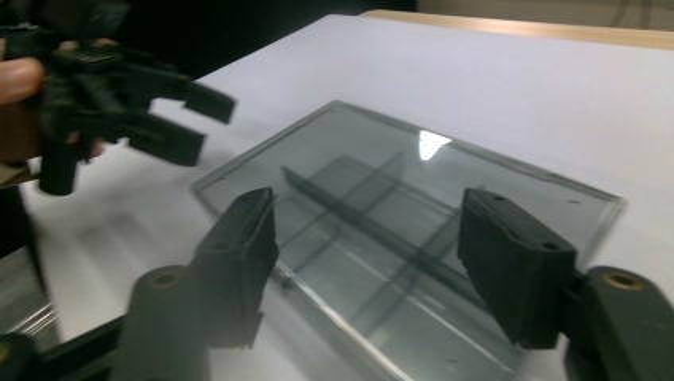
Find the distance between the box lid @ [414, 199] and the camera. around 0.23 m
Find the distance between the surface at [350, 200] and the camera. around 0.24 m
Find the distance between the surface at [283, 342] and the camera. around 0.18 m
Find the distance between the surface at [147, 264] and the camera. around 0.24 m
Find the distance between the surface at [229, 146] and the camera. around 0.33 m
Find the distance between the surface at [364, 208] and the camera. around 0.23 m
